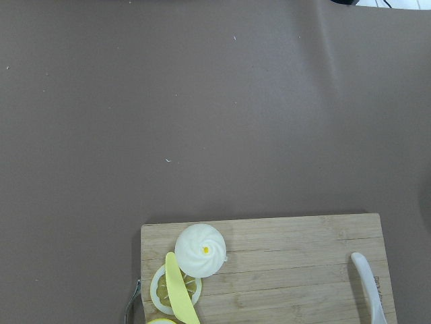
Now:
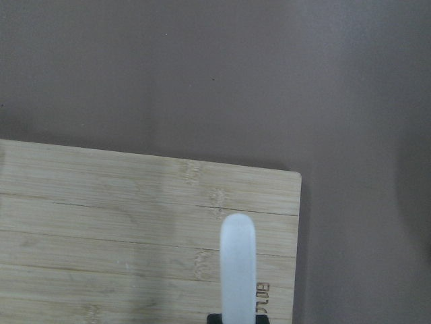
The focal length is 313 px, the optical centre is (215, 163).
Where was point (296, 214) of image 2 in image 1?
[381, 236]
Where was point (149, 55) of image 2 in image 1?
[284, 159]
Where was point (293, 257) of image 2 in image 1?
[386, 259]
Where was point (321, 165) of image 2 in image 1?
[383, 206]
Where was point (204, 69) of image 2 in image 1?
[314, 162]
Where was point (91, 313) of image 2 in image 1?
[297, 310]
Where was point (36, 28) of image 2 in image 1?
[223, 152]
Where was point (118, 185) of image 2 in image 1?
[293, 236]
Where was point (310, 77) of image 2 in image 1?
[367, 158]
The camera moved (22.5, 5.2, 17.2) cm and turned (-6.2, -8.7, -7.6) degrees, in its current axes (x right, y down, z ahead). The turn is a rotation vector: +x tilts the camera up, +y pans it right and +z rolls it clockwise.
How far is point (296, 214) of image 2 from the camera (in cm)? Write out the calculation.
Same point in image 1: (381, 236)
Lens distortion: small
Without the rotation = (381, 236) rotated by (6.2, 8.7, 7.6) degrees = (432, 232)
Disparity in x = 432 - 296 = 136 px
Pixels from centre = 432 - 215 = 217 px
Depth = (focal length * move right - pixels from centre * move ahead) / disparity = (313 * 22.5 - 217 * 17.2) / 136 = (7042.5 - 3732.4) / 136 = 3310.1 / 136 = 24.3 cm
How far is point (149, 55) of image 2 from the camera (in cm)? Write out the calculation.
Same point in image 1: (284, 159)
Lens distortion: small
Without the rotation = (284, 159) rotated by (6.2, 8.7, 7.6) degrees = (339, 137)
Disparity in x = 339 - 149 = 190 px
Pixels from centre = 339 - 215 = 124 px
Depth = (focal length * move right - pixels from centre * move ahead) / disparity = (313 * 22.5 - 124 * 17.2) / 190 = (7042.5 - 2132.8) / 190 = 4909.7 / 190 = 25.8 cm
